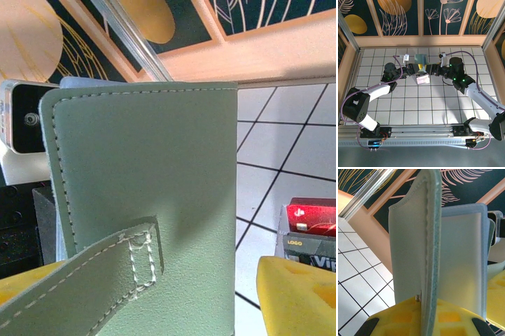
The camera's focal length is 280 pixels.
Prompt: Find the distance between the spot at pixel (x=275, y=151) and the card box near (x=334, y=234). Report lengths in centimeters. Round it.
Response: around 21 cm

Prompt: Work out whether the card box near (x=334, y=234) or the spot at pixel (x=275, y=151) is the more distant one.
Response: the spot at pixel (x=275, y=151)

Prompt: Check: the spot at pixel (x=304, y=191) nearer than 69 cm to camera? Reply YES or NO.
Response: YES

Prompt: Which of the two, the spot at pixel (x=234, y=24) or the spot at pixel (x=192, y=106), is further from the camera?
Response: the spot at pixel (x=234, y=24)

